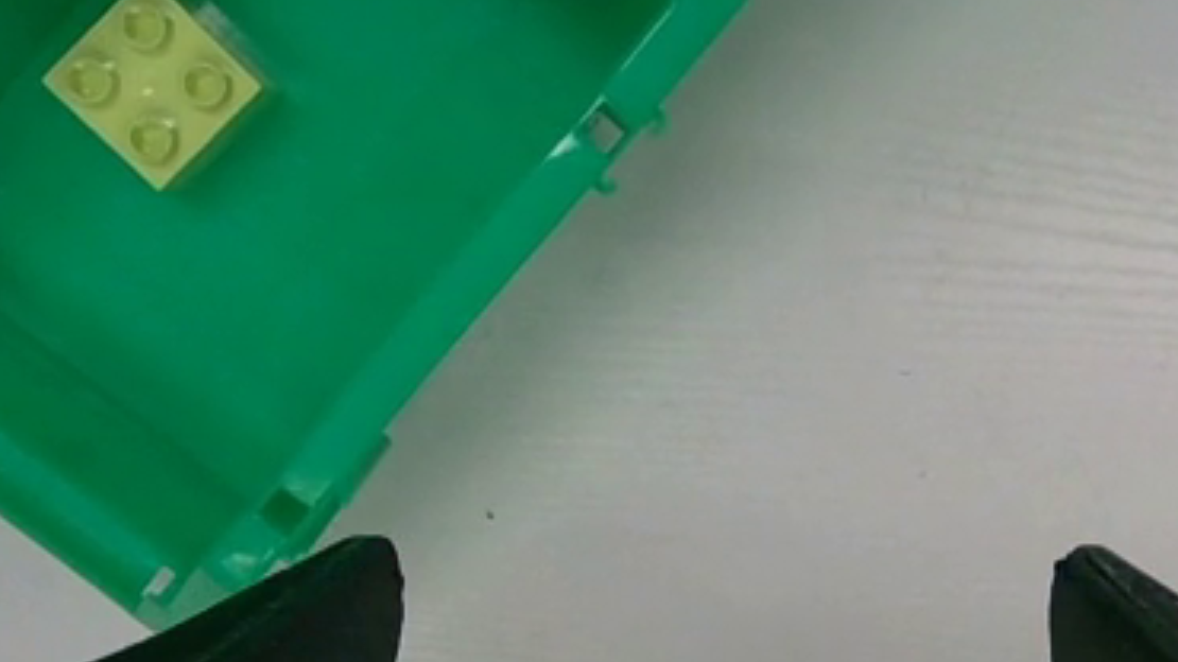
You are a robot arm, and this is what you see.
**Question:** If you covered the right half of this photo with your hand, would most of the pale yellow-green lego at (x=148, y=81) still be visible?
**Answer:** yes

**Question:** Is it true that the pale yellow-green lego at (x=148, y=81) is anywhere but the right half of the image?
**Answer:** yes

